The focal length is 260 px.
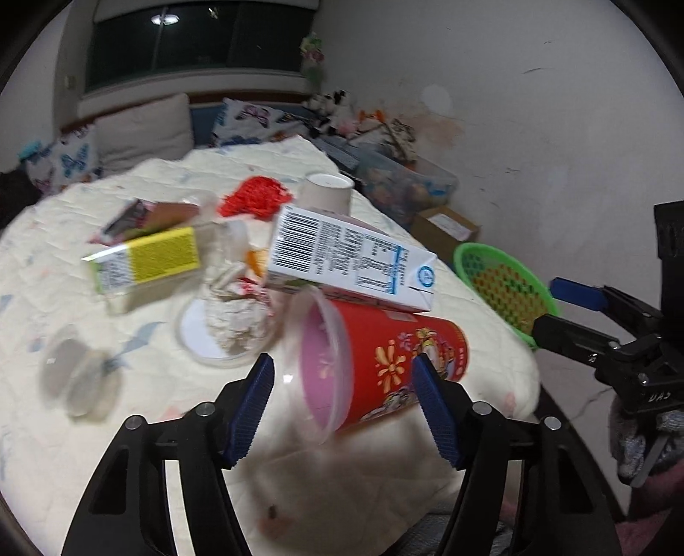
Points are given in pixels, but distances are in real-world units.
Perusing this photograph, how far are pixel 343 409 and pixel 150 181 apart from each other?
0.513 metres

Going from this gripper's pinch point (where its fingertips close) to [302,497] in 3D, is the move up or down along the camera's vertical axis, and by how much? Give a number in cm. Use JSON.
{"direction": "down", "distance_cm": 9.0}

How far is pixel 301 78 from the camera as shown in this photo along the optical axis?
181.2cm

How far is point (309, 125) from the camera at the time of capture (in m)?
1.477

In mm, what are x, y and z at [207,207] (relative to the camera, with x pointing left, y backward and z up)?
(142, -246, 90)

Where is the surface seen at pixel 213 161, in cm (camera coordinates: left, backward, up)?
(26.7, -45.5, 27.0)

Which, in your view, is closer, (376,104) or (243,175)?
(243,175)

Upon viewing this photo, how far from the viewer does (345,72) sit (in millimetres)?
1412

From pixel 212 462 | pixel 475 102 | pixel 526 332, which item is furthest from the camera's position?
pixel 475 102

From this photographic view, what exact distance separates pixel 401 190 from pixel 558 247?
2.253ft

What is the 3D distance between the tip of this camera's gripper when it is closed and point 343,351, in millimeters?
14

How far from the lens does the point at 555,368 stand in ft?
2.675

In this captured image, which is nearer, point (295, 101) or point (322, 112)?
point (322, 112)

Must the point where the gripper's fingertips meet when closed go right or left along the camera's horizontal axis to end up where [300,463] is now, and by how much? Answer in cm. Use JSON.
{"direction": "left", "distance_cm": 2.5}

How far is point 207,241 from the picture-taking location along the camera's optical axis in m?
0.207

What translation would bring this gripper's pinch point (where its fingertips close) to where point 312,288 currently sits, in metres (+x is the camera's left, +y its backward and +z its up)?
(0.015, -0.013, 0.037)

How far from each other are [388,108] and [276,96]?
3.034 feet

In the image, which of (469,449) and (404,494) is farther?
(404,494)

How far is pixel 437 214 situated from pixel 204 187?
3.263 ft

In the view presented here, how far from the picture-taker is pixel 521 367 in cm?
23.7

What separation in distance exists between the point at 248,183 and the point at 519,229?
1022mm

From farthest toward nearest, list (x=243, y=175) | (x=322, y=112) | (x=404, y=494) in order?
(x=322, y=112) → (x=243, y=175) → (x=404, y=494)

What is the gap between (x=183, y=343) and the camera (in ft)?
0.591

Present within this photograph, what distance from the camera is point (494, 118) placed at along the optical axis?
78.9 centimetres

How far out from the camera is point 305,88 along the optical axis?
1.834 meters

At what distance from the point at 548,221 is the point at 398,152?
2.632 ft

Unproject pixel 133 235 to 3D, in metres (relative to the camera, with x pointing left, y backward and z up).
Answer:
(0.183, -0.176, 0.050)
